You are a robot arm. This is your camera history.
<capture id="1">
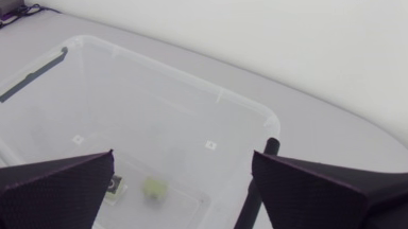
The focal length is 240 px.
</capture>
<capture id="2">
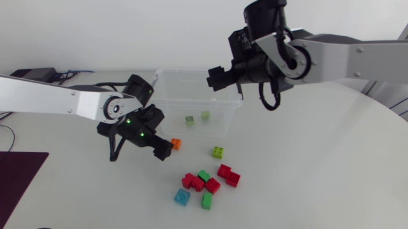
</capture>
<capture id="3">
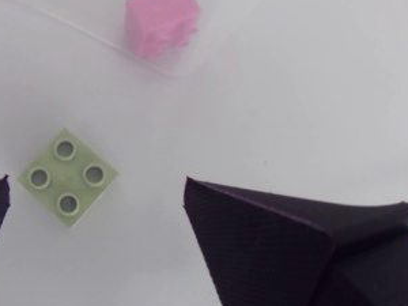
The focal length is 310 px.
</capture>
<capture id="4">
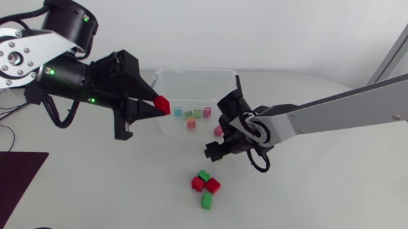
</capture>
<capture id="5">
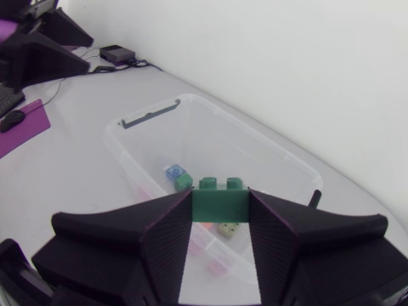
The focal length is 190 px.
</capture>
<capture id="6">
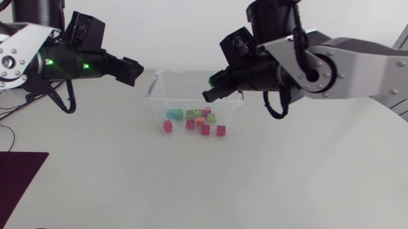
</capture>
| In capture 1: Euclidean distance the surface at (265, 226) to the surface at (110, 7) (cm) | 68.0 |
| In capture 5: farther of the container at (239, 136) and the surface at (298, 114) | surface at (298, 114) |
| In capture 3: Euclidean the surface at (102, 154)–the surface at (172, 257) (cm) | 6.1 |
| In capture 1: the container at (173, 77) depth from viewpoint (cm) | 26.4 |
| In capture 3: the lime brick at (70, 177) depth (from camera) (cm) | 11.7 |
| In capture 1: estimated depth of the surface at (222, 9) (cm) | 53.4 |
